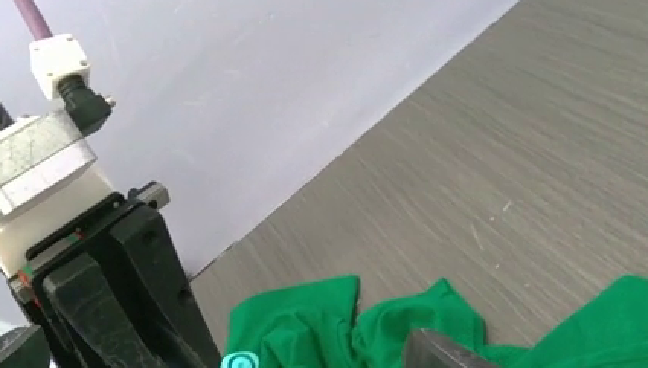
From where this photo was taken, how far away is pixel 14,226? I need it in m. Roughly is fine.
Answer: The camera is 0.25 metres from pixel 14,226.
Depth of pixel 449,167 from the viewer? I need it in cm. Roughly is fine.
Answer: The camera is 72 centimetres from pixel 449,167.
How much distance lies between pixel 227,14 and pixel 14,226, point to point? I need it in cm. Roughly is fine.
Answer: About 56 centimetres.
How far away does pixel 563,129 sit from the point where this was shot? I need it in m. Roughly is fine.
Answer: Estimated at 0.67 metres.
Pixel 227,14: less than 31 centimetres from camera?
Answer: No.
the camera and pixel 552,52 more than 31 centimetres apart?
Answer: Yes.
